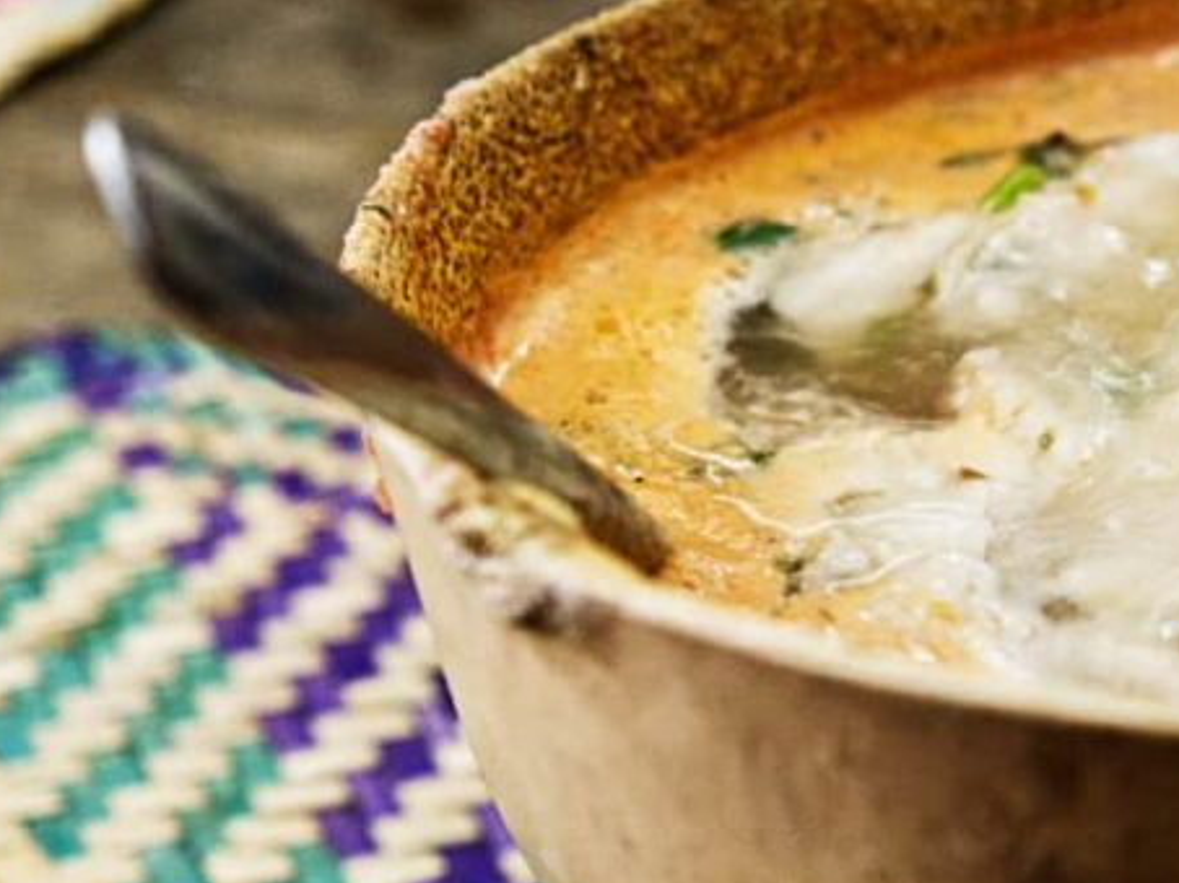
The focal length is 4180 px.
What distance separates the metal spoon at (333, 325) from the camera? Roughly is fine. 39 centimeters
